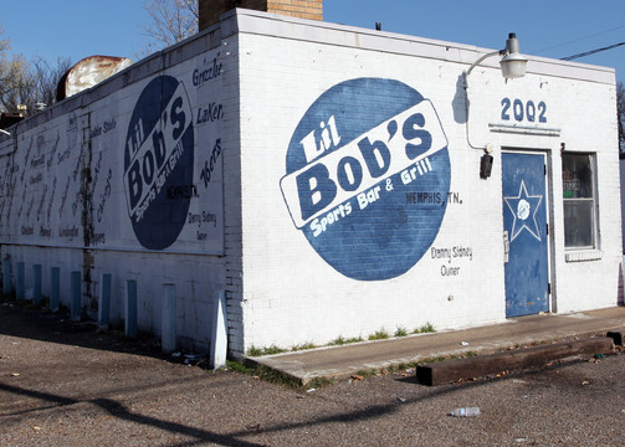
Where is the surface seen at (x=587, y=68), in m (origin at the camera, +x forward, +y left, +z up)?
(12.33, -4.53, 2.56)

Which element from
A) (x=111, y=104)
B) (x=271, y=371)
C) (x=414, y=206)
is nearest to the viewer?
(x=271, y=371)

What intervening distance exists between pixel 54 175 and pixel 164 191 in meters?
5.56

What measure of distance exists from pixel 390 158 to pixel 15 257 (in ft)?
37.0

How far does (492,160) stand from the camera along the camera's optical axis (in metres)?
10.8

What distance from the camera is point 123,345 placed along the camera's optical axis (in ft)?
33.7

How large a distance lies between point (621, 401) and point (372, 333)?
3.31 metres

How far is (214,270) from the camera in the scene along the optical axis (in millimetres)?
8972

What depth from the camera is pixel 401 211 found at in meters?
9.87

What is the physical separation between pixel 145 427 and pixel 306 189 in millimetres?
3688

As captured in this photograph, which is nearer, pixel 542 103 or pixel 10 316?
pixel 542 103

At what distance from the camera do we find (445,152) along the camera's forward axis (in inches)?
408

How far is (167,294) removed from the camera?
950 cm

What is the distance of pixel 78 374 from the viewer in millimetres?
8489

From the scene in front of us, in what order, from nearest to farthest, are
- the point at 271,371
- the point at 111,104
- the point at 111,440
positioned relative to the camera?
the point at 111,440
the point at 271,371
the point at 111,104

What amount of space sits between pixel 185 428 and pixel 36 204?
11.0 metres

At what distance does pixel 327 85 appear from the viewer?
9.18 m

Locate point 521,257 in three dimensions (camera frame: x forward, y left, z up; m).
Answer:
(11.31, -3.10, -0.50)

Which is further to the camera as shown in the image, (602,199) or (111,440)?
(602,199)

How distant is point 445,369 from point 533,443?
1.84 meters

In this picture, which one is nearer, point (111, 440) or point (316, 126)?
point (111, 440)

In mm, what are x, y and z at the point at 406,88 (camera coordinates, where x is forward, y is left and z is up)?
(9960, -1267, 1815)

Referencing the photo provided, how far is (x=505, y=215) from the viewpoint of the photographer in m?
11.1
